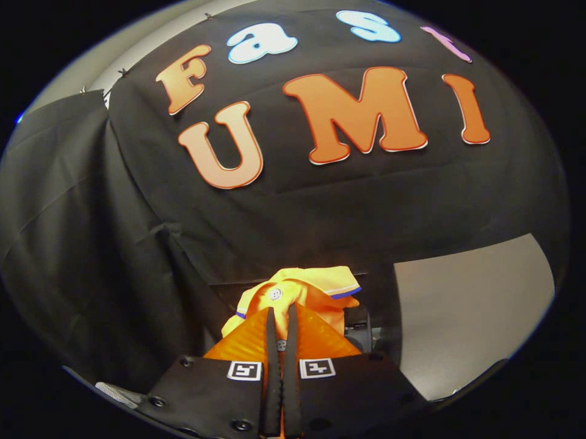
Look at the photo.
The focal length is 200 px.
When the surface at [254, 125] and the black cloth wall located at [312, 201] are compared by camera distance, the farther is the black cloth wall located at [312, 201].
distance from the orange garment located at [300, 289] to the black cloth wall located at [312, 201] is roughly 52.6cm
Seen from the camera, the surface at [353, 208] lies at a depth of 64.3cm.
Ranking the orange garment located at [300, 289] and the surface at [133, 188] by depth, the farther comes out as the surface at [133, 188].
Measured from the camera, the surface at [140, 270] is 60.2cm away.
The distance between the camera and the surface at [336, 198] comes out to 63.2cm.
